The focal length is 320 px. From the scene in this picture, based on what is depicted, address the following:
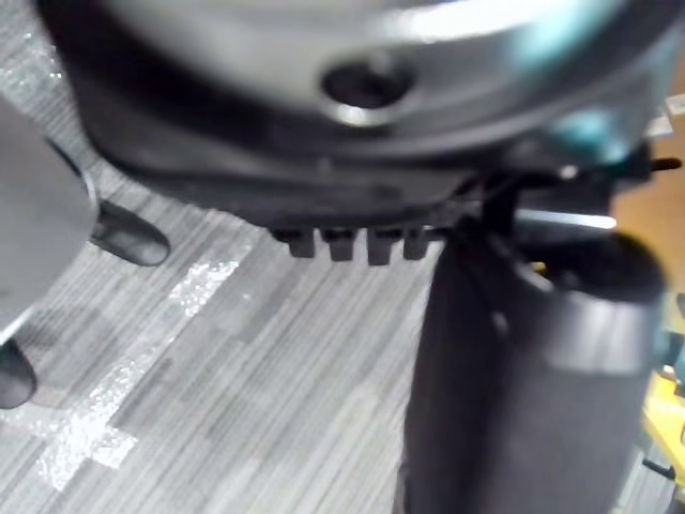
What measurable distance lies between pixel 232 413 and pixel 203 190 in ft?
2.279

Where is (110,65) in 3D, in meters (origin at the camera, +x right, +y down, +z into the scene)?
(-0.031, -0.026, 0.040)

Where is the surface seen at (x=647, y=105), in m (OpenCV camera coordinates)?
(0.041, -0.024, 0.044)

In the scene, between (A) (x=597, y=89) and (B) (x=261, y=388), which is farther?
(B) (x=261, y=388)

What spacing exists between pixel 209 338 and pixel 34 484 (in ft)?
1.183

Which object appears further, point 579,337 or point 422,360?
point 422,360

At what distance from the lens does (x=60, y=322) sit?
51.1 cm

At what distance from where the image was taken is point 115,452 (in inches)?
22.05

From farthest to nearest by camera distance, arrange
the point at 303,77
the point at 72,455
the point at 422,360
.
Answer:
1. the point at 72,455
2. the point at 422,360
3. the point at 303,77

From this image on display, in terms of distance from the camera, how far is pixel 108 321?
21.18 inches

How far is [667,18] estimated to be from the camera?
36mm

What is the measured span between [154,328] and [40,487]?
323 millimetres

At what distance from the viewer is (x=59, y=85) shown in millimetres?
484

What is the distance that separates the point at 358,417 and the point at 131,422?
47.7 cm

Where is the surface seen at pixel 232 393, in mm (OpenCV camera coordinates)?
(-248, 237, 637)

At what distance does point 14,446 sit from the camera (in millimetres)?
497

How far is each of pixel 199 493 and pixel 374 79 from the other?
818mm

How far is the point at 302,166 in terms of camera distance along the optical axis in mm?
48

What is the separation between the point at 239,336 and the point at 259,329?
0.040 meters

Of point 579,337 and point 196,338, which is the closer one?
point 579,337

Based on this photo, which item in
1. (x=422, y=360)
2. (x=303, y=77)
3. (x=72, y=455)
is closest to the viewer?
(x=303, y=77)

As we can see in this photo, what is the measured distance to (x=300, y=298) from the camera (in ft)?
2.192

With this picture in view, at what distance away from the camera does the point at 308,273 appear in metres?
0.666
